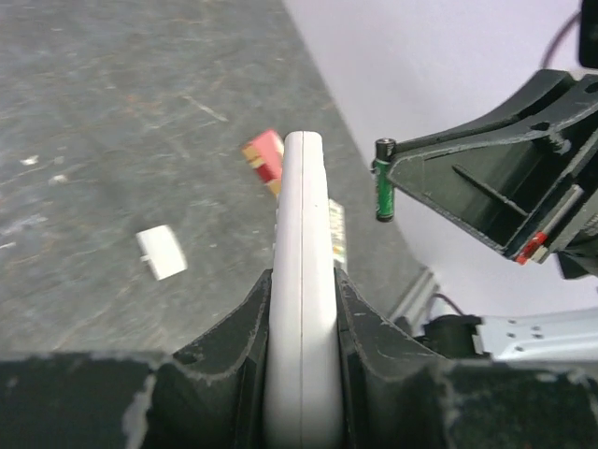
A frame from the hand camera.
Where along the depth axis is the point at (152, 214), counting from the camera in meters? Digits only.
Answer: 0.40
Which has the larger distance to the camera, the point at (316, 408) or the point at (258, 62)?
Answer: point at (258, 62)
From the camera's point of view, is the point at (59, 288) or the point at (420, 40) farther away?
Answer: point at (420, 40)
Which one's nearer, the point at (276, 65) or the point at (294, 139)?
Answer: point at (294, 139)
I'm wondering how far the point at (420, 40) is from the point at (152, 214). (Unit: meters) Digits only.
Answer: 0.60
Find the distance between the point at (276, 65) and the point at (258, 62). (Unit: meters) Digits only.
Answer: 0.05
